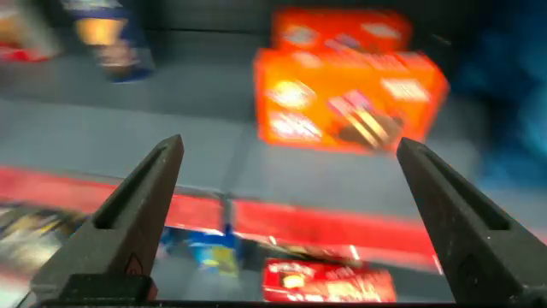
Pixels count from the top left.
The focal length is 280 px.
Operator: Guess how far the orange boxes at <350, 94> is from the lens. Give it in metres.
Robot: 0.291
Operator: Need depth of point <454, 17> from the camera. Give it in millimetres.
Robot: 423
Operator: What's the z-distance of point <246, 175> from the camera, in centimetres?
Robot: 31.7
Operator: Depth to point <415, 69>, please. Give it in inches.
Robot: 10.5
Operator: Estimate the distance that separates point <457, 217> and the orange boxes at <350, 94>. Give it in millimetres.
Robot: 225
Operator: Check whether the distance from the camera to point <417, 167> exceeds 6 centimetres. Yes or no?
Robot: Yes.
